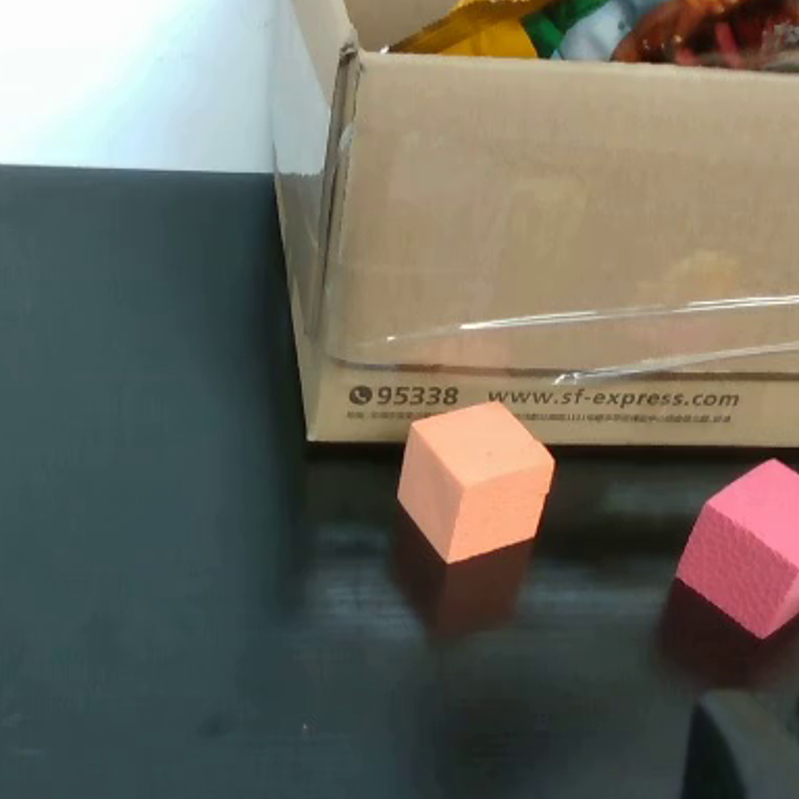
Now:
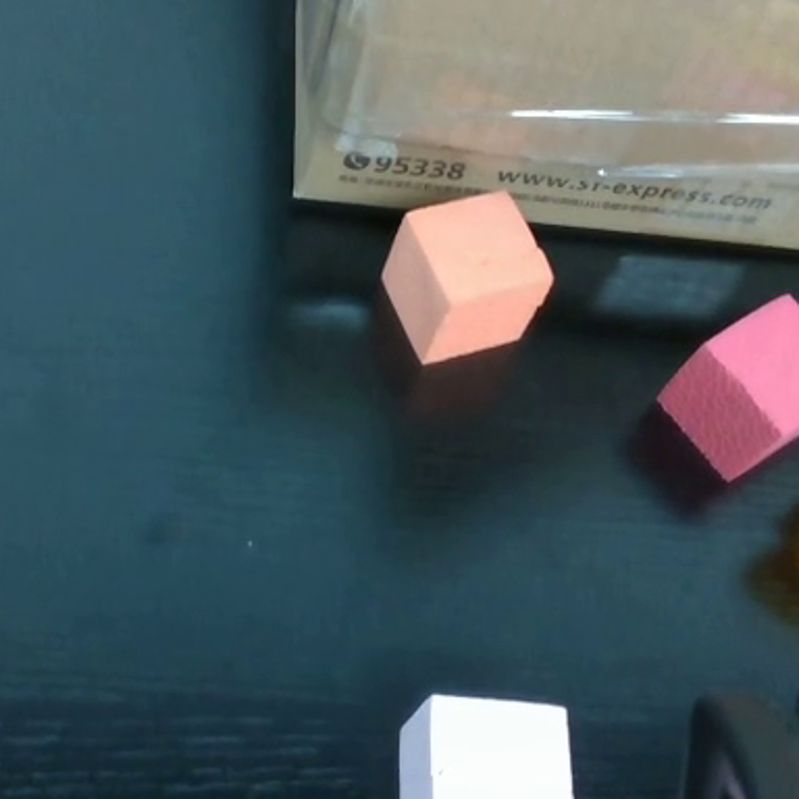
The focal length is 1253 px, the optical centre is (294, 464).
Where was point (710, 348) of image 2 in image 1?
[712, 505]
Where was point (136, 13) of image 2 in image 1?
[151, 325]
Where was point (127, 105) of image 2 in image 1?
[150, 389]
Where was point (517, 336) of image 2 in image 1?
[531, 532]
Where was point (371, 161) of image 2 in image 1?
[373, 394]
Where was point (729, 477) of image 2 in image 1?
[762, 635]
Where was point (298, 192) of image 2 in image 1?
[311, 435]
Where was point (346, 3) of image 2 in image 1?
[334, 242]
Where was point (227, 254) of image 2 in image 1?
[252, 492]
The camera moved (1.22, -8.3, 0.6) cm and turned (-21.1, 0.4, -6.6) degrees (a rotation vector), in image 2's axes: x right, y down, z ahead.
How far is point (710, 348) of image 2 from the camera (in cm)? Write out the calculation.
Match in image 1: (712, 505)
Lens distortion: small
With the camera's turn undone = (712, 505) rotated by (21.1, -0.4, 6.6) degrees = (743, 80)
Parallax in y = 80 − 348 = -268 px
Pixels from centre = 80 − 464 = -384 px
Depth = (focal length × move down − pixels from centre × move ahead) / parallax = (1253 × (-8.3) − (-384) × 0.6) / (-268) = (-10399.9 − (-230.4)) / (-268) = -10169.5 / (-268) = 37.9 cm
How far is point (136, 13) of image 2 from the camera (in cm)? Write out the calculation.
Match in image 1: (151, 325)
Lens distortion: small
With the camera's turn undone = (151, 325) rotated by (21.1, -0.4, 6.6) degrees = (172, -205)
Parallax in y = -205 − 13 = -218 px
Pixels from centre = -205 − 464 = -669 px
Depth = (focal length × move down − pixels from centre × move ahead) / parallax = (1253 × (-8.3) − (-669) × 0.6) / (-218) = (-10399.9 − (-401.4)) / (-218) = -9998.5 / (-218) = 45.9 cm
